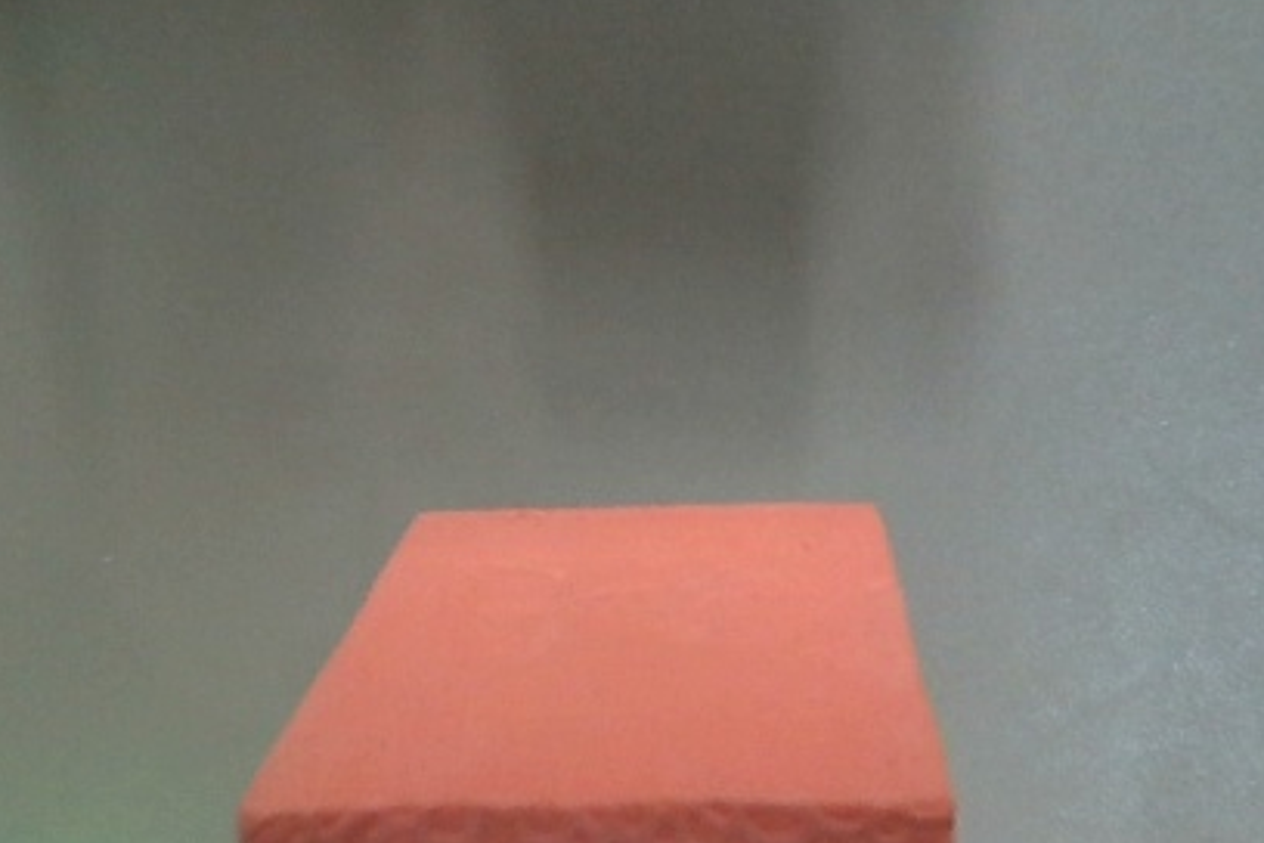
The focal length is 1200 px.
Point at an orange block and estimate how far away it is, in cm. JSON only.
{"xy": [596, 819], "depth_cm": 9.6}
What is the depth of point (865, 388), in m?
0.279
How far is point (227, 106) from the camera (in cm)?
29.4
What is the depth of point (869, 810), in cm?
9.6
